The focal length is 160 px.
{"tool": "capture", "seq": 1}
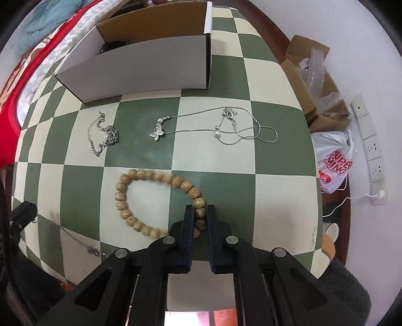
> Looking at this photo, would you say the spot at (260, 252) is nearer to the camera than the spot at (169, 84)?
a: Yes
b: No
a: Yes
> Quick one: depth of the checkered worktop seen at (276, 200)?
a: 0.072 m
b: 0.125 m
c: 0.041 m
b: 0.125 m
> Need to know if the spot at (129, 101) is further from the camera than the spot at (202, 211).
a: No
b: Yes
b: Yes
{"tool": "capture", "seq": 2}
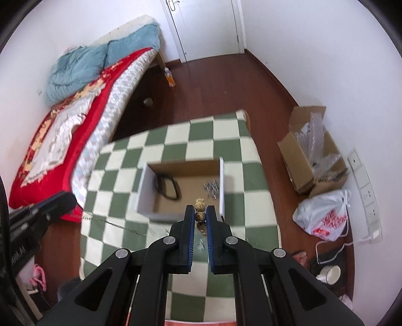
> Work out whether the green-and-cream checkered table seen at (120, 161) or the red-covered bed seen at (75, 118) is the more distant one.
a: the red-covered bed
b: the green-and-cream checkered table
a: the red-covered bed
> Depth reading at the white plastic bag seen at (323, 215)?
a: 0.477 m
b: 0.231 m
a: 0.477 m
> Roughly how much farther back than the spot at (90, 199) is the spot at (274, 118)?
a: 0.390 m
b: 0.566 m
b: 0.566 m
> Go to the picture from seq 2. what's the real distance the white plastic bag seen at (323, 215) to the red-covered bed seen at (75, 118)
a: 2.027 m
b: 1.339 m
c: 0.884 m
b: 1.339 m
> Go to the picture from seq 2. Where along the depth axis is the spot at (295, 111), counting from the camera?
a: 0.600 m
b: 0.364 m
a: 0.600 m
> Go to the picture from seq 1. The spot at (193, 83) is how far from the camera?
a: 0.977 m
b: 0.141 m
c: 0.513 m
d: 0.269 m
b: 0.141 m
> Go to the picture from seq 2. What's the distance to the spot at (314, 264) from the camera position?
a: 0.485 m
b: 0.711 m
a: 0.485 m
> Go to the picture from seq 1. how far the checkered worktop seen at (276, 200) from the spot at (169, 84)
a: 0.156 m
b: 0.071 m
a: 0.156 m
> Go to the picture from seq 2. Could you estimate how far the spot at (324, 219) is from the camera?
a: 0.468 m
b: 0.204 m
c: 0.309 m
a: 0.468 m
